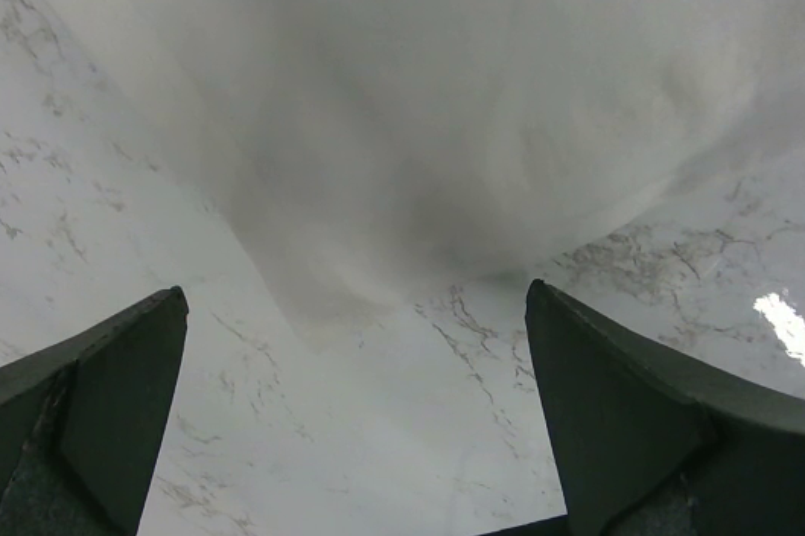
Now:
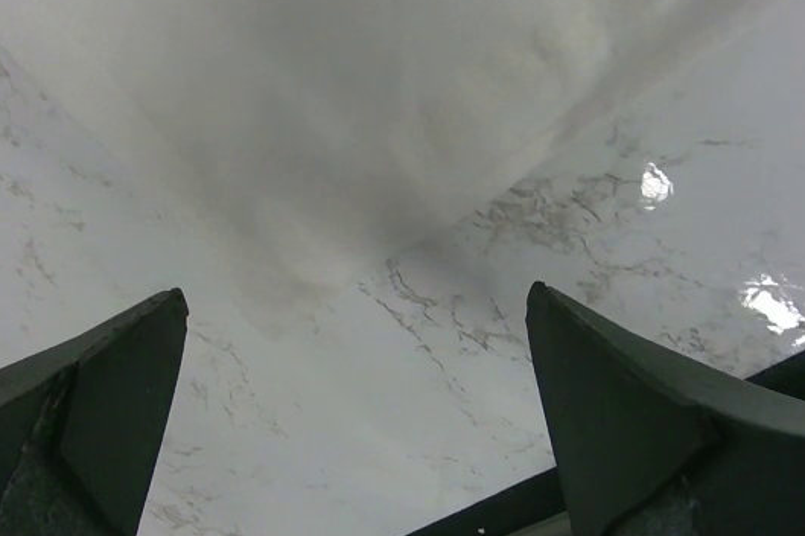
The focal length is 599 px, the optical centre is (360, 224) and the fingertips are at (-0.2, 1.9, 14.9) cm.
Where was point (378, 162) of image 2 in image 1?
[458, 184]
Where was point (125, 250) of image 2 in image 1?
[165, 238]
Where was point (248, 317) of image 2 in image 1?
[289, 322]
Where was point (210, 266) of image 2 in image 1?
[254, 267]
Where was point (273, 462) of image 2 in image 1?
[294, 461]
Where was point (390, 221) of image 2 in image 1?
[460, 247]
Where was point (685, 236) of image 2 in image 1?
[793, 306]
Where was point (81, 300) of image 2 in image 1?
[112, 280]
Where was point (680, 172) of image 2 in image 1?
[804, 239]
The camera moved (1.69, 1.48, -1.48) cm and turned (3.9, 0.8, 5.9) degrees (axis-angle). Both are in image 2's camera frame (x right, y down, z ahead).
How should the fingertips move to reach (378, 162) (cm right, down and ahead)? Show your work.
Same point in image 1: (458, 184)
Lens distortion: small
Corrected for the turn = (458, 184) rotated by (-3.9, -0.8, -5.9) degrees = (447, 215)
Parallax in x = 447 - 378 = 69 px
Pixels from centre = 447 - 360 = 87 px
Depth = (focal length * move right - pixels from centre * move ahead) / parallax = (599 * 1.69 - 87 * (-1.48)) / 69 = (1012.31 - (-128.76)) / 69 = 1141.07 / 69 = 16.5 cm
Right of the camera = (x - centre x) * depth / focal length = (378 - 360) * 16.5 / 599 = 0.5 cm
Down from the camera = (y - centre y) * depth / focal length = (162 - 224) * 16.5 / 599 = -1.7 cm
From the fingertips = (right, down, depth) - fingertips = (0.5, -1.7, 16.5) - (-0.2, 1.9, 14.9) = (0.7, -3.6, 1.6) cm
Is that point where the fingertips would close? no
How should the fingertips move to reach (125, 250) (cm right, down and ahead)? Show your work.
Same point in image 1: (165, 238)
Lens distortion: small
Corrected for the turn = (165, 238) rotated by (-3.9, -0.8, -5.9) degrees = (159, 300)
Parallax in y = 300 - 250 = 50 px
Pixels from centre = 300 - 224 = 76 px
Depth = (focal length * move down - pixels from centre * move ahead) / parallax = (599 * 1.48 - 76 * (-1.48)) / 50 = (886.52 - (-112.48)) / 50 = 999 / 50 = 20.0 cm
Right of the camera = (x - centre x) * depth / focal length = (125 - 360) * 20.0 / 599 = -7.8 cm
Down from the camera = (y - centre y) * depth / focal length = (250 - 224) * 20.0 / 599 = 0.9 cm
From the fingertips = (right, down, depth) - fingertips = (-7.8, 0.9, 20.0) - (-0.2, 1.9, 14.9) = (-7.6, -1.0, 5.1) cm
Is that point where the fingertips would close? no
